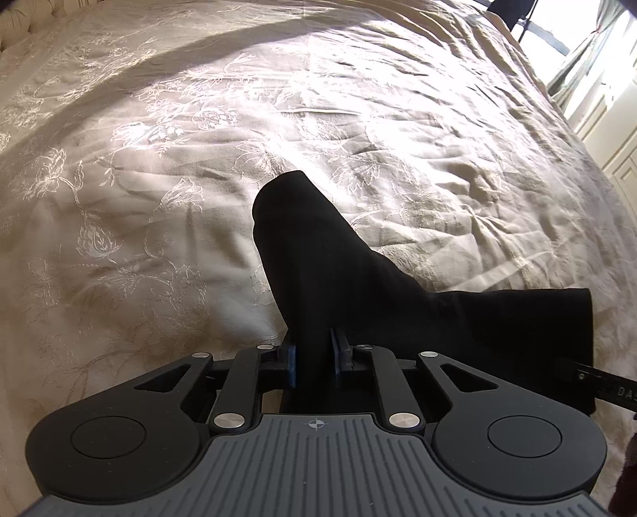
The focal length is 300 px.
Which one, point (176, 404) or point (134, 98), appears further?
point (134, 98)

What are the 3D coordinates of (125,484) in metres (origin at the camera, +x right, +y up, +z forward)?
(-0.036, -0.041, 0.035)

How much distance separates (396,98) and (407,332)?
372 millimetres

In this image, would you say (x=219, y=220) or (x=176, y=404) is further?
(x=219, y=220)

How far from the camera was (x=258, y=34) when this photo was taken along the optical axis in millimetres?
485

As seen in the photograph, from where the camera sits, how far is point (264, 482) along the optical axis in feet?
0.139

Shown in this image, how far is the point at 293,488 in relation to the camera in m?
0.041

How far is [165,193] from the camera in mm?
249

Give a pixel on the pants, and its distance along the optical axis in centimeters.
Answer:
[318,270], 14.7 centimeters

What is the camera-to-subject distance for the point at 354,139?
0.318m

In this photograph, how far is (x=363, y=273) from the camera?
0.518 ft

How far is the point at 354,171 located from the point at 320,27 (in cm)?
55.2

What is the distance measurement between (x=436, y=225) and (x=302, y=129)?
0.183 m

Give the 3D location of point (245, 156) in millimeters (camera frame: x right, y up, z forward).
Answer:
(-74, 110, 278)

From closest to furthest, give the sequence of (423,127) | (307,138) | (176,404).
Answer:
(176,404) → (307,138) → (423,127)

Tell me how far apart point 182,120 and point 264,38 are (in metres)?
0.346

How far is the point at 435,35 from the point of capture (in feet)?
2.127

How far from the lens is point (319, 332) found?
137 mm
